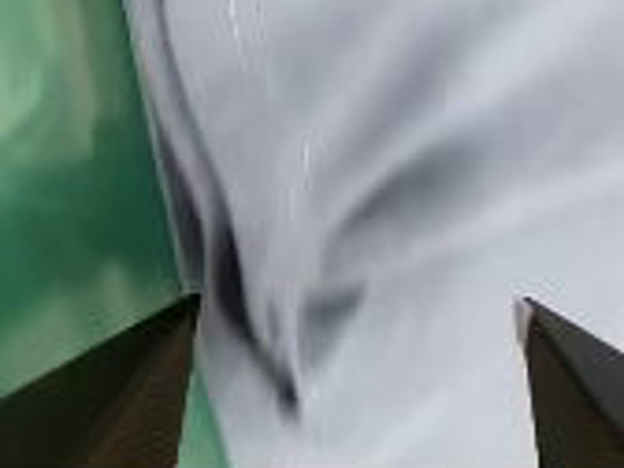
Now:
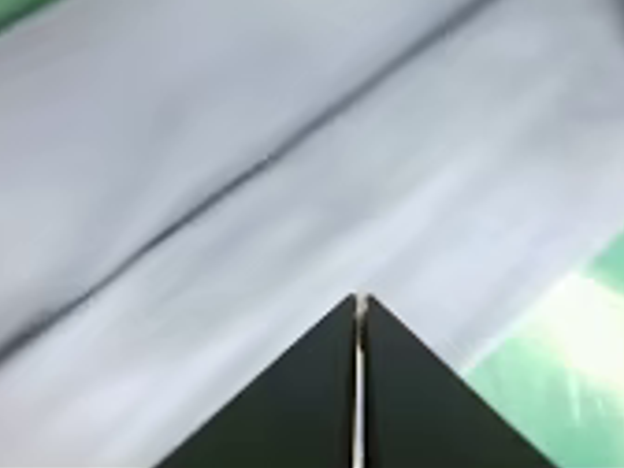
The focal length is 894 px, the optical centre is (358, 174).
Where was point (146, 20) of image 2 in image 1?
out of view
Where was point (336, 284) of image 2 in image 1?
out of view
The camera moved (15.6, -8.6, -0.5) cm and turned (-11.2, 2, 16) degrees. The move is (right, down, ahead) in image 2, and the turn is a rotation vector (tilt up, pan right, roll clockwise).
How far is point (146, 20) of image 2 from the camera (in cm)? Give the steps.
Match in image 1: out of view, so can't triangulate
Estimated depth ≈ 26.6 cm
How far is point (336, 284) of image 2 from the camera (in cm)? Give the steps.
Match in image 1: out of view, so can't triangulate
Estimated depth ≈ 33.8 cm
